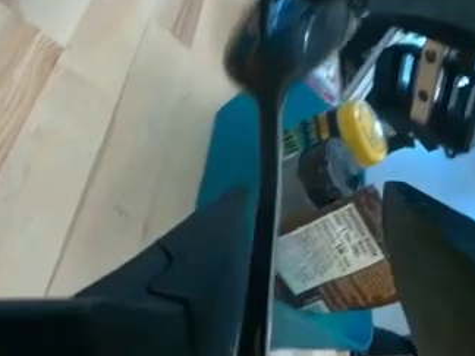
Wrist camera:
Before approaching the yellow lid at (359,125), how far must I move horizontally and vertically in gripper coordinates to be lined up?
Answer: right 4.3 centimetres, down 5.8 centimetres
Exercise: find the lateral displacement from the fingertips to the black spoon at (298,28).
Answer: left 0.5 centimetres
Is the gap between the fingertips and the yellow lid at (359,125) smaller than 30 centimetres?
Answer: yes
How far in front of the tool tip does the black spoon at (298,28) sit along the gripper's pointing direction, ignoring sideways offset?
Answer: 3.0 centimetres
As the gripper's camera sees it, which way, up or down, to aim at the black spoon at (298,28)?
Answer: up
